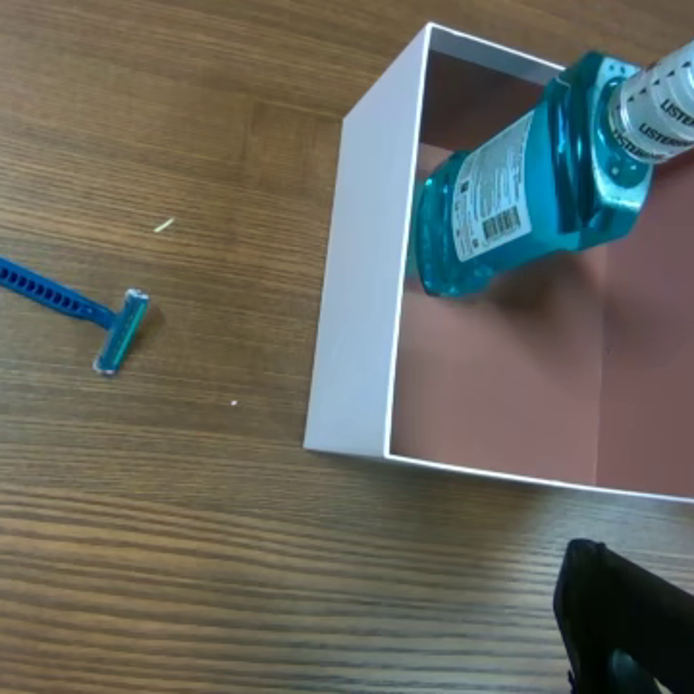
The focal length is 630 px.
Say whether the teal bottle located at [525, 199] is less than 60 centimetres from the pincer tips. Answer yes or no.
Yes.
